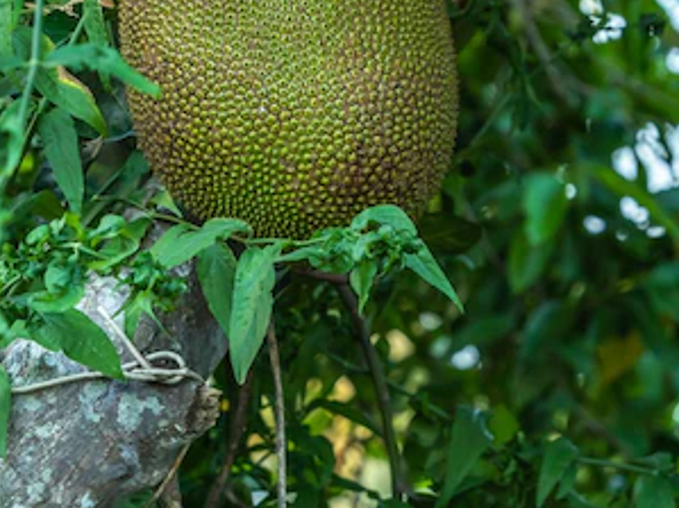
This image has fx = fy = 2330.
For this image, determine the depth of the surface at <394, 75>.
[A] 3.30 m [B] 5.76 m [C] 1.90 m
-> C
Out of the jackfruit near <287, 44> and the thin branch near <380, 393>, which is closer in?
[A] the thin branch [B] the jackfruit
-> B
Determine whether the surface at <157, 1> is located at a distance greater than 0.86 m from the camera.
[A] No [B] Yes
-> B
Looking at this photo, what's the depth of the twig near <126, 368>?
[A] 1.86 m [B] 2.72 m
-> A
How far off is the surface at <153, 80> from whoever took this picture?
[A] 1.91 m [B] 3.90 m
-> A
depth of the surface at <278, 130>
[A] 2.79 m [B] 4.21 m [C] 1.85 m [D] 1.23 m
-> C
